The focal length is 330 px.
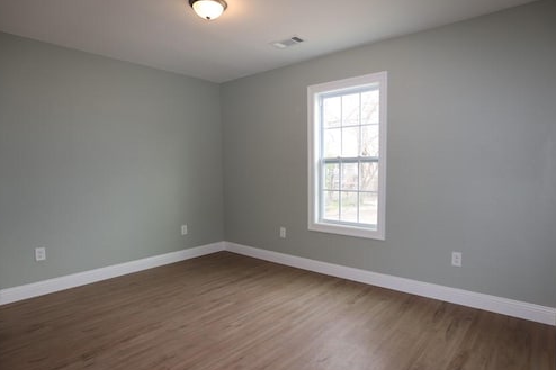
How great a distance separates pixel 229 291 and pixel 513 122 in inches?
117

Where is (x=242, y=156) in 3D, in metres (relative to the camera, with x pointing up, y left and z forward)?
(0.39, 0.50, 4.70)

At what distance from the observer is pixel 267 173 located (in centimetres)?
439

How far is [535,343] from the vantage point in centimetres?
215

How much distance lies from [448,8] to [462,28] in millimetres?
323

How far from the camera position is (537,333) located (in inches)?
89.9

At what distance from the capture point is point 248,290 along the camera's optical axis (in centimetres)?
334

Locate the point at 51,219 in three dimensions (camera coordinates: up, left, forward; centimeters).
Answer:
(-36, 231, 342)

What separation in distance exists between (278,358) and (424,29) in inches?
119

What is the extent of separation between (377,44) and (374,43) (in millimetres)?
39

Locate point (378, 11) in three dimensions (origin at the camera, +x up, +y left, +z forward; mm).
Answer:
(1389, -816, 2660)

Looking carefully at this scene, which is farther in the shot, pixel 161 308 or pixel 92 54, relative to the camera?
pixel 92 54

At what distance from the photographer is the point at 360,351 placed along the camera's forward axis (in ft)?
7.10

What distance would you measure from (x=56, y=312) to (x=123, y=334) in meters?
0.89

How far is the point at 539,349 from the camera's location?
2.09m

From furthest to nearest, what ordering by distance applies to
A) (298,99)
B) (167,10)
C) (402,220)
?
1. (298,99)
2. (402,220)
3. (167,10)

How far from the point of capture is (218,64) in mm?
4068

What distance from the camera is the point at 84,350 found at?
7.53ft

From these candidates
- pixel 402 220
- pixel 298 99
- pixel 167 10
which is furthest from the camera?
pixel 298 99

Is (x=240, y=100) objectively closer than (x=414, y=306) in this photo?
No

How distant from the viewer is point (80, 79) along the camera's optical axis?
3617 mm

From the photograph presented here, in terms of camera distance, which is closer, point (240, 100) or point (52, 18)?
point (52, 18)

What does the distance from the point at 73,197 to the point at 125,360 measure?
2.10 m
